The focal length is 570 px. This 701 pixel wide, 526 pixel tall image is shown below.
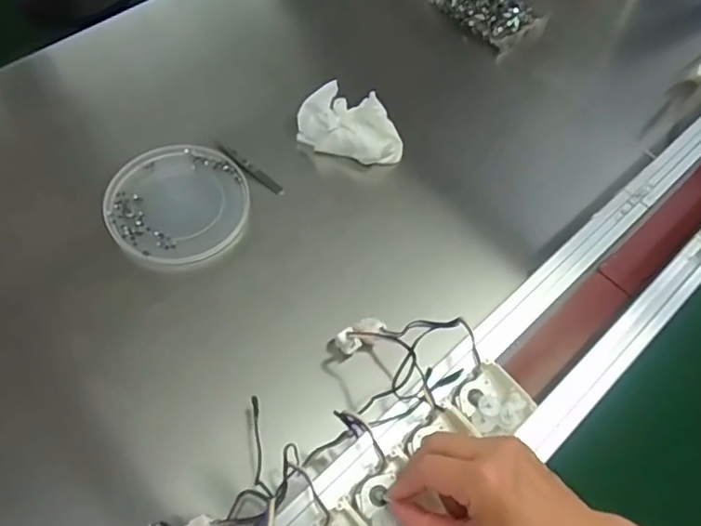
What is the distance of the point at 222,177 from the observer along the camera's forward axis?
69.9cm

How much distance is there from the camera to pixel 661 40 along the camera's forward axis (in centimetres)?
108.0

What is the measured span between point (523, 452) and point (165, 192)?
1.646 feet

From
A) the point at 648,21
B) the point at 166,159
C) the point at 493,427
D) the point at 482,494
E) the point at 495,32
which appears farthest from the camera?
the point at 648,21

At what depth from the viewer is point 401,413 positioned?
1.461 feet

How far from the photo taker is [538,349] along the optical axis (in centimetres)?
62.6

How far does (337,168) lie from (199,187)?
0.175 meters

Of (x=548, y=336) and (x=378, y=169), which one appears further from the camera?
(x=378, y=169)

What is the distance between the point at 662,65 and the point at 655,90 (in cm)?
4.7

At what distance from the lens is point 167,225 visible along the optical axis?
0.654 meters

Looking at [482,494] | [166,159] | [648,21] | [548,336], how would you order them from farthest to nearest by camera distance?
[648,21] > [166,159] > [548,336] > [482,494]

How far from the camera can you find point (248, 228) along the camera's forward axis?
2.201ft

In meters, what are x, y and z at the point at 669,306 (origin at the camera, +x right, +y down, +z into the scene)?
(0.281, 0.038, 0.506)

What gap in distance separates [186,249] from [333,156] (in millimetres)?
221

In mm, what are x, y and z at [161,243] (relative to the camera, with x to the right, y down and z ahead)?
(-212, -21, 643)

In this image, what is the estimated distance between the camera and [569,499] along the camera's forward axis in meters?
0.329

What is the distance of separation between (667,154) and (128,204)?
584 mm

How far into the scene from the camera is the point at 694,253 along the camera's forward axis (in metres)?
0.528

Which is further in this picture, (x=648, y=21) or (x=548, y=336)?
(x=648, y=21)

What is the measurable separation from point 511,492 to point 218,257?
17.19 inches

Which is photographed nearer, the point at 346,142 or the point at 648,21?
the point at 346,142

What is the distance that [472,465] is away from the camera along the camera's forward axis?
0.323 meters

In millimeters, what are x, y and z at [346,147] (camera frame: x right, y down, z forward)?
(-5, -143, 708)
